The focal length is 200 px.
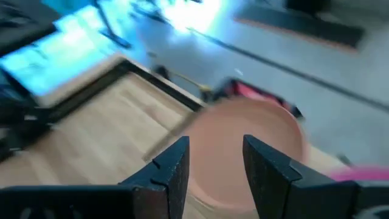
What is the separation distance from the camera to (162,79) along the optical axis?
68.0 cm

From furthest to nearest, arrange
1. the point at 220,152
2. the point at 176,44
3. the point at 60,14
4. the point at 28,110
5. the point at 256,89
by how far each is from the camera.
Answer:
the point at 176,44
the point at 256,89
the point at 60,14
the point at 28,110
the point at 220,152

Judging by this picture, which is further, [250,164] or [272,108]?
[272,108]

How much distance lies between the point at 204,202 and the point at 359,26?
274.0 centimetres

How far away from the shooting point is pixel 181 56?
216.3cm

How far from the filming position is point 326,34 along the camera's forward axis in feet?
6.86

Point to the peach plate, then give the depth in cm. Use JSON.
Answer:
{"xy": [225, 146], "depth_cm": 32.0}

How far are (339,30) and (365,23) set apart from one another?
1.023 ft

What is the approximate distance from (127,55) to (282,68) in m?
1.55

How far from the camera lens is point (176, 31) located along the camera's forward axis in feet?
8.23

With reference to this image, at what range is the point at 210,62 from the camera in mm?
2034

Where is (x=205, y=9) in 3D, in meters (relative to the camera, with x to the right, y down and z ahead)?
(0.103, -1.410, 2.772)

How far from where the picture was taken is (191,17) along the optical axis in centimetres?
269.6

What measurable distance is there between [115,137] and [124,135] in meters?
0.03

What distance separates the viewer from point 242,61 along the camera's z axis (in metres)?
1.99

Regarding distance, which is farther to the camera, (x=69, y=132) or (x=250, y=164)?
(x=69, y=132)

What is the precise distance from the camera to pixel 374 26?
2.09 m

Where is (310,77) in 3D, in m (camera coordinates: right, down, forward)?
(1.002, -0.290, 1.756)
